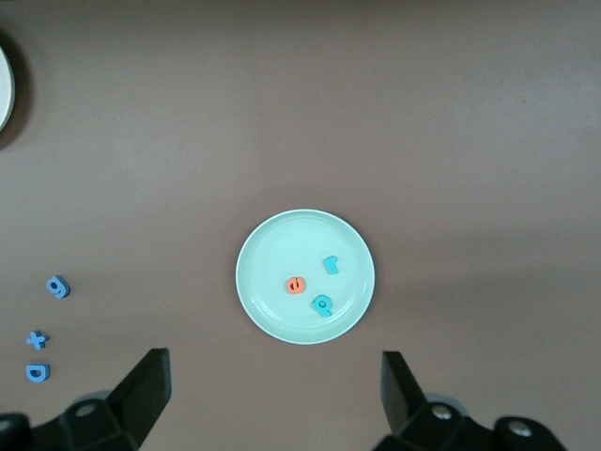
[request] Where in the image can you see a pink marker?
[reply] I can't tell, because I don't see any pink marker.
[request] The green plate less wide than 18 in?
[reply] Yes
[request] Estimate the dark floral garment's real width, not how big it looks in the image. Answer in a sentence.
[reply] I can't find the dark floral garment in this picture.
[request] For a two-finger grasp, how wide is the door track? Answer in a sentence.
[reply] I'd need a view that shows the door track, and this one doesn't.
